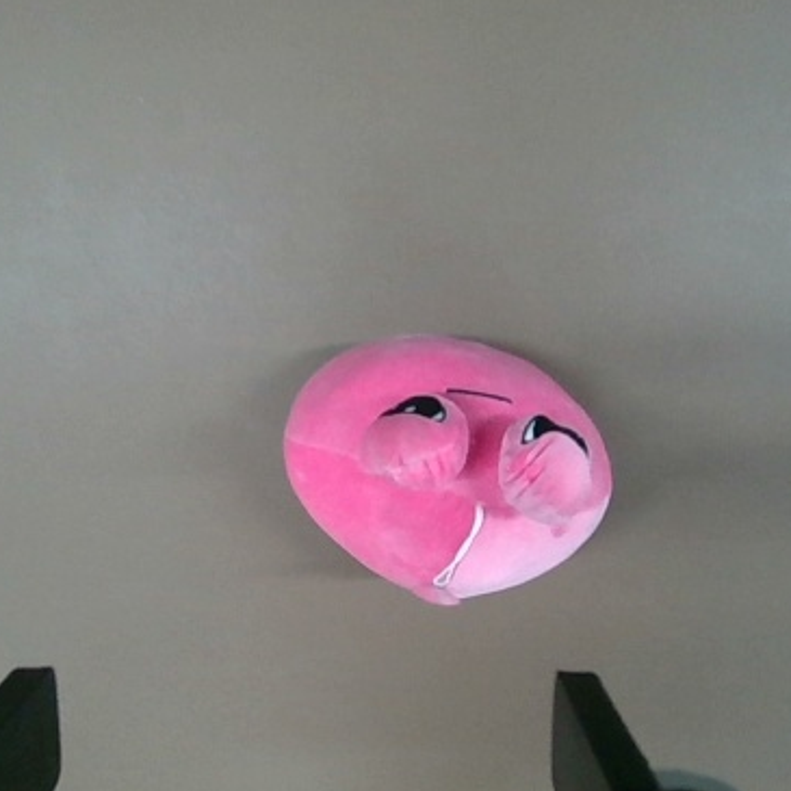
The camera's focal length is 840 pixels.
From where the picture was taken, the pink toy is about 38.1 centimetres away.
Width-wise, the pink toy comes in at 17.0 centimetres.
